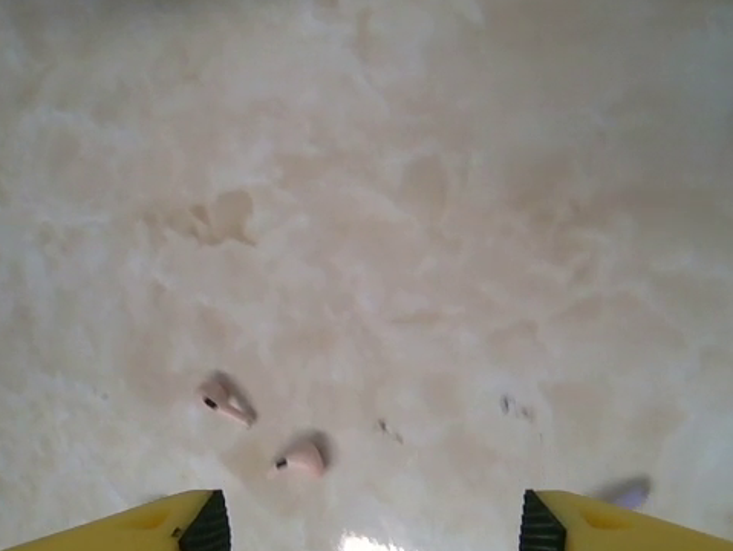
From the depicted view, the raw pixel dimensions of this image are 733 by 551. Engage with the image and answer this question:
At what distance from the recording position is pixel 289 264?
0.886 feet

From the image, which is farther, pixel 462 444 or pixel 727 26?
pixel 462 444

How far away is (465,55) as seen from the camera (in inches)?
9.10

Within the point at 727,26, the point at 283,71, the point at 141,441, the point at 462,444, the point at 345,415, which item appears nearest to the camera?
the point at 727,26

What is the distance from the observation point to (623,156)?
0.200 metres

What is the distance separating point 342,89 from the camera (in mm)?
260

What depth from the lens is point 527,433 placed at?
0.212 metres

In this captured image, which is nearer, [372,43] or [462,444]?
[462,444]

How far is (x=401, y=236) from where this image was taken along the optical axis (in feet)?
0.794

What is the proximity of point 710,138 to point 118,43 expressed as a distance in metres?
0.302

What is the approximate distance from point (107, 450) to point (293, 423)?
13.1 cm

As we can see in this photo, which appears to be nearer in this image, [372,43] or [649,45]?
[649,45]

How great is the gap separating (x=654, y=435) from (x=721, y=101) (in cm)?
10.7

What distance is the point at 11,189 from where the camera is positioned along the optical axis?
0.389 meters

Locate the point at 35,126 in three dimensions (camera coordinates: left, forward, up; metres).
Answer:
(0.206, 0.377, 0.093)

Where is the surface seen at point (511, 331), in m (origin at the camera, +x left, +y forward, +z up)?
(-0.053, 0.217, -0.020)

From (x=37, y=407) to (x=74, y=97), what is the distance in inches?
7.42

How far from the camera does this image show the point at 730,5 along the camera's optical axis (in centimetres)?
18.6

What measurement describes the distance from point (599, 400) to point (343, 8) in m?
0.190

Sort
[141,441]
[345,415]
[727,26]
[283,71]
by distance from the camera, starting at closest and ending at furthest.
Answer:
[727,26], [345,415], [283,71], [141,441]

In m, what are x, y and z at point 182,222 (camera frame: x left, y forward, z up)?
(0.093, 0.307, 0.027)

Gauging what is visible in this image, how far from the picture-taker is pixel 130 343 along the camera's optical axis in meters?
0.323

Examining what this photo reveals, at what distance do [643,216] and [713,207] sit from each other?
20 millimetres
